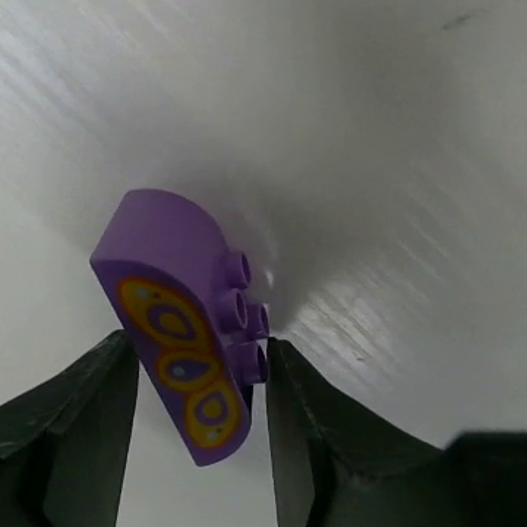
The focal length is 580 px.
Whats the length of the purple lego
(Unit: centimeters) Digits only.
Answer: 6.2
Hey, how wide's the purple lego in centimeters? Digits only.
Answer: 2.8
